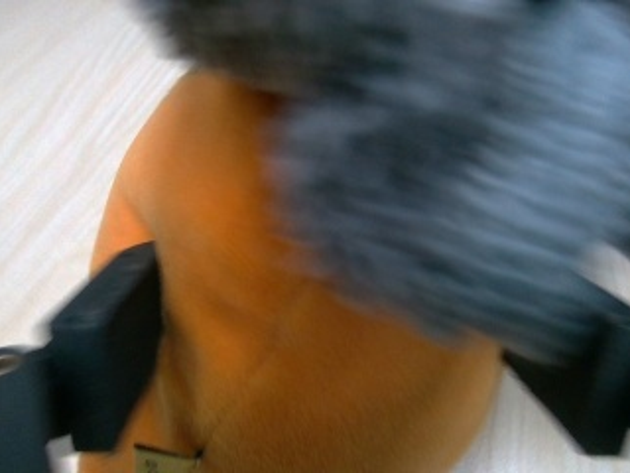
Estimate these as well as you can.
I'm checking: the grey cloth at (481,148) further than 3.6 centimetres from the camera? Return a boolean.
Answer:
true
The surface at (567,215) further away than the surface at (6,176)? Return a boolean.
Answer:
false
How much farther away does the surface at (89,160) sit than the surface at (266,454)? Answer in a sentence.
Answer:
The surface at (89,160) is 17.7 centimetres farther back.
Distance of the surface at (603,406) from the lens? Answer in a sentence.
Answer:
The depth is 6.6 centimetres.
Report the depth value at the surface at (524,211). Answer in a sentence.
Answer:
The depth is 6.3 centimetres.
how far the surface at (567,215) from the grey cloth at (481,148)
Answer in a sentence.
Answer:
That's roughly 1.6 centimetres.
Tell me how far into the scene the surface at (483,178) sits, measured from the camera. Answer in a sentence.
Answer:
The camera is 6.3 centimetres from the surface at (483,178).
